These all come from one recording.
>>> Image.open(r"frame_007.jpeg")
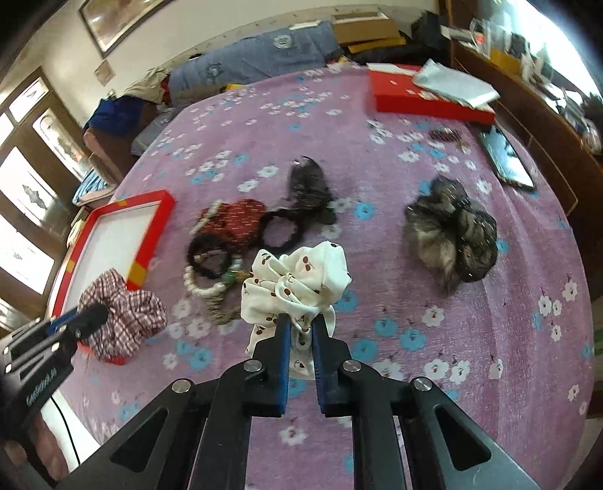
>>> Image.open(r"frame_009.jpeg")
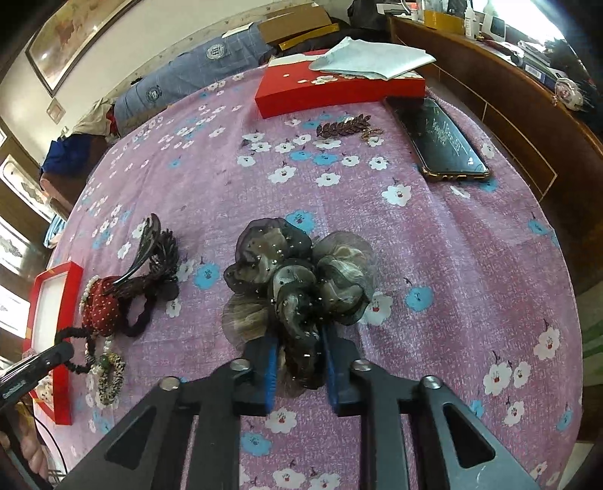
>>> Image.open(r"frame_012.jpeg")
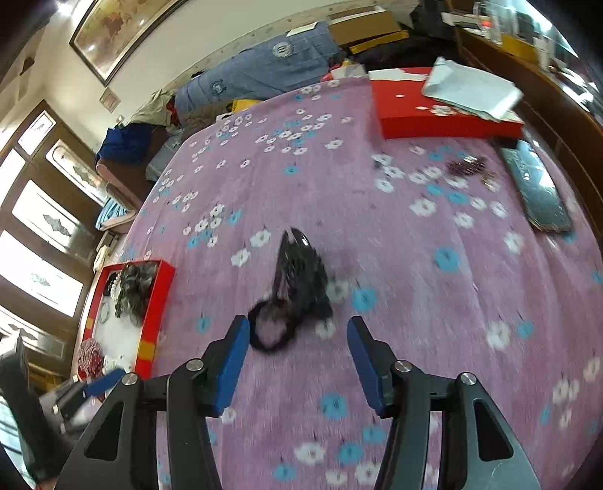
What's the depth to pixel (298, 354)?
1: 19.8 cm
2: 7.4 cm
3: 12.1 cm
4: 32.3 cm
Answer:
1
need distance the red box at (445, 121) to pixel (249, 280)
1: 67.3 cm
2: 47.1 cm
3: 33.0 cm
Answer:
3
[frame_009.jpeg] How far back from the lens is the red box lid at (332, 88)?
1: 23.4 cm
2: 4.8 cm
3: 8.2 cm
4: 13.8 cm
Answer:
1
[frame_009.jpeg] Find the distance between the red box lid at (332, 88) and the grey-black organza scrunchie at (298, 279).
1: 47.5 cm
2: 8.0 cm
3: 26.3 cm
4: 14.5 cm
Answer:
3
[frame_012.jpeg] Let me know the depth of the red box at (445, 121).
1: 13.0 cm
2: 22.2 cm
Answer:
2
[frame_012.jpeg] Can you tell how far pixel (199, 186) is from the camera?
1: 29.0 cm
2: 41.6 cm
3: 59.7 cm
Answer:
2
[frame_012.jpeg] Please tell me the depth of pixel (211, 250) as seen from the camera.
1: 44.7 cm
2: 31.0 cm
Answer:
2
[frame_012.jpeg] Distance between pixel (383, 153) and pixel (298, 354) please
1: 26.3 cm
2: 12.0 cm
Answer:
1
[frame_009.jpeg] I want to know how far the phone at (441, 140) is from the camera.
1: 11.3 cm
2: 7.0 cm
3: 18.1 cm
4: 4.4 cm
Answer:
3
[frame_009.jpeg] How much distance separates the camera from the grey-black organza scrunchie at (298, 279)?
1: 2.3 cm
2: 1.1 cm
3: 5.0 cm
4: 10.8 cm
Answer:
4
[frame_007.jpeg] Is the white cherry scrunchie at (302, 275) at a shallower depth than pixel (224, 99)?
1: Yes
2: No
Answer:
1
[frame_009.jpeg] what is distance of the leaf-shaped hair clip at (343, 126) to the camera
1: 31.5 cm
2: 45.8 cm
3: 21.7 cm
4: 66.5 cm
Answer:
3
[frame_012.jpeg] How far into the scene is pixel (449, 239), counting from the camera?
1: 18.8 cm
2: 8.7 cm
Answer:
1
